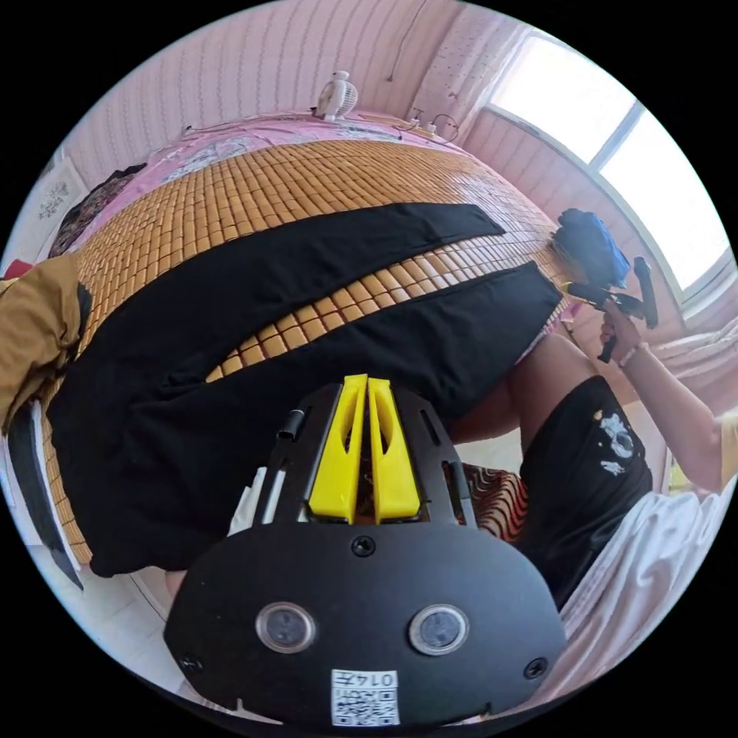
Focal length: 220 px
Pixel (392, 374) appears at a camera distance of twenty-three centimetres.
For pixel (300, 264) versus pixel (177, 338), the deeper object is pixel (300, 264).
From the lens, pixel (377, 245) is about thirty centimetres away.
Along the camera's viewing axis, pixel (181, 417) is sixteen centimetres out.
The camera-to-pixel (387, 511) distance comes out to six centimetres.
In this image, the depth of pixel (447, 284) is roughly thirty-one centimetres.
